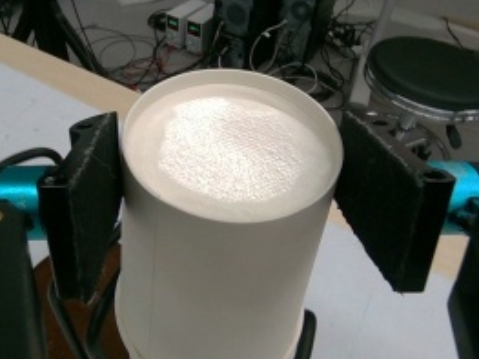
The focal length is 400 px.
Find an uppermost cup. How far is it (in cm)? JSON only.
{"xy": [230, 214], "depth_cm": 8.4}
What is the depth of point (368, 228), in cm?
9.1
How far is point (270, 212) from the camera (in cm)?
8.5
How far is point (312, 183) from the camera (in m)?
0.093
